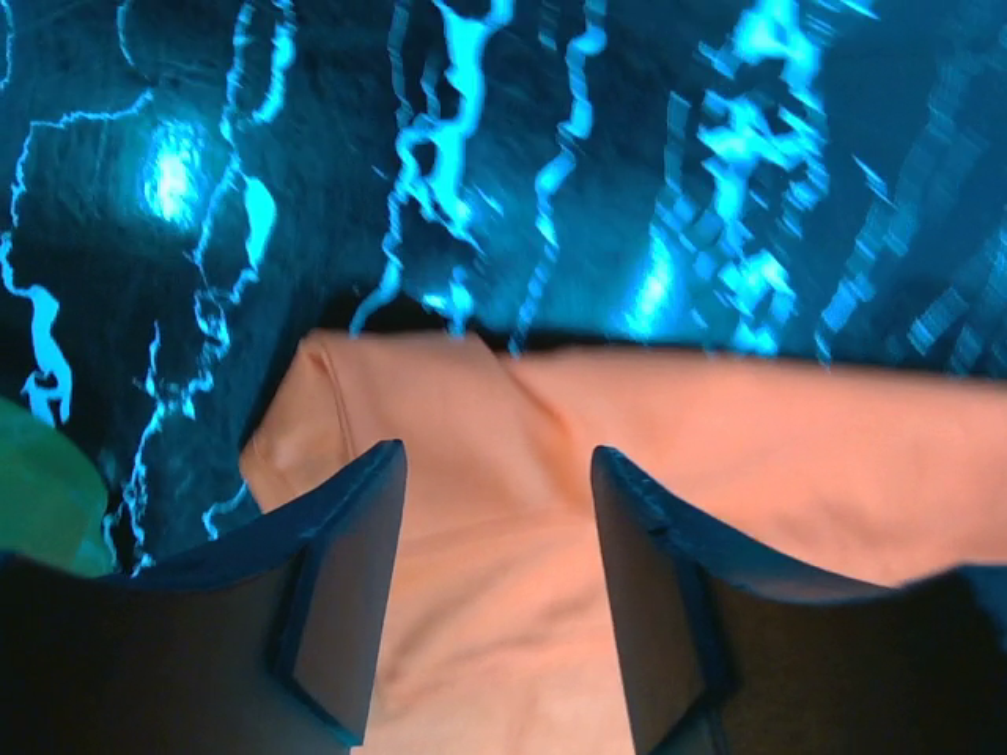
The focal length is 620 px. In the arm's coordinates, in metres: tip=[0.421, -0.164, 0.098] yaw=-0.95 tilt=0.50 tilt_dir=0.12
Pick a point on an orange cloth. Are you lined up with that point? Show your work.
Orange cloth: at (869, 472)
Where the gripper would land: (448, 357)
Offset right in the image ≈ 0.202 m
Offset up in the image ≈ -0.079 m
Image right, in the arm's axes = (cos(yaw), sin(yaw)) = (cos(-0.95), sin(-0.95)) = (0.582, -0.813)
Image up, in the arm's axes = (-sin(yaw), cos(yaw)) = (0.813, 0.582)
Move = offset right * image right + offset up * image up = 0.202 * (0.582, -0.813) + (-0.079) * (0.813, 0.582) = (0.053, -0.210) m
Target = tip + move = (0.421, -0.164) + (0.053, -0.210) = (0.474, -0.374) m
Length of the move = sqrt(0.053^2 + (-0.210)^2) = 0.217 m
Lined up (within 0.02 m)? 0.217 >= 0.02, so no
